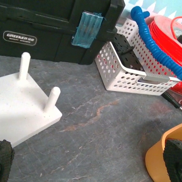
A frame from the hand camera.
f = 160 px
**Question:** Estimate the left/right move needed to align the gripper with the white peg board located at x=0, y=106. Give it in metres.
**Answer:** Left 0.142 m.

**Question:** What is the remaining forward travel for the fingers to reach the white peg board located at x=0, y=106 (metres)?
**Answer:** 0.147 m.

